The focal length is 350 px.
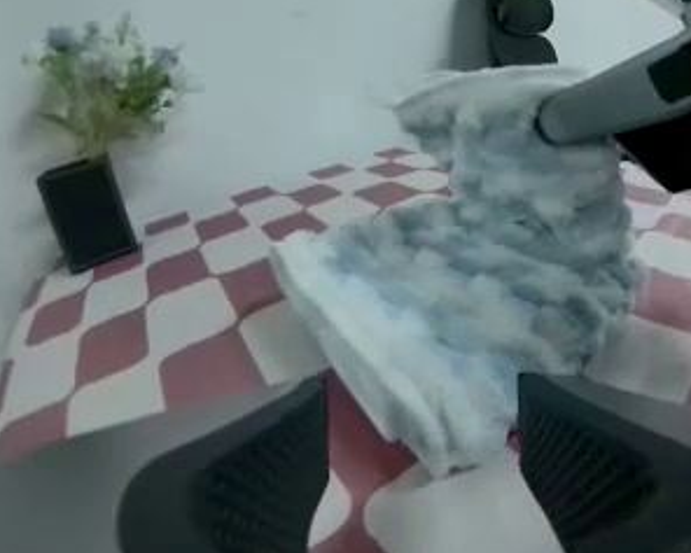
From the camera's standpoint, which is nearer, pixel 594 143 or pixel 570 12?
pixel 594 143

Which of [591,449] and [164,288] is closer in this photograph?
[591,449]

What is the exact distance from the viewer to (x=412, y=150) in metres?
0.65

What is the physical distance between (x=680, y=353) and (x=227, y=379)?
28.9cm

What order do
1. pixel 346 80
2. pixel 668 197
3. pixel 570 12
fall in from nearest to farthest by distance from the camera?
pixel 668 197
pixel 346 80
pixel 570 12

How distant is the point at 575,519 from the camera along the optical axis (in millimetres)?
66

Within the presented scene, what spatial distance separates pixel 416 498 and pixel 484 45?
0.99 m

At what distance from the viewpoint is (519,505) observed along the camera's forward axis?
5.29 inches

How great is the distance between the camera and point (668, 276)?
0.21 m

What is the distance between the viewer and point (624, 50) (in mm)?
1177

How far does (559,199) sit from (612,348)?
110mm

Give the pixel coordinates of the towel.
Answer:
(465, 290)

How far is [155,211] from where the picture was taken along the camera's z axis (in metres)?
0.57

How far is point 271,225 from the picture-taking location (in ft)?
1.45

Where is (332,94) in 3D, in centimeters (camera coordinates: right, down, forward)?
(-3.6, -35.1, 63.1)

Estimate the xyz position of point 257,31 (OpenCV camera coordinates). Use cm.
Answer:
(-16.9, -40.8, 51.8)

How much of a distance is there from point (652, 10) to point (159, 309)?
9.093 feet

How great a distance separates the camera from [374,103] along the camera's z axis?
680 mm
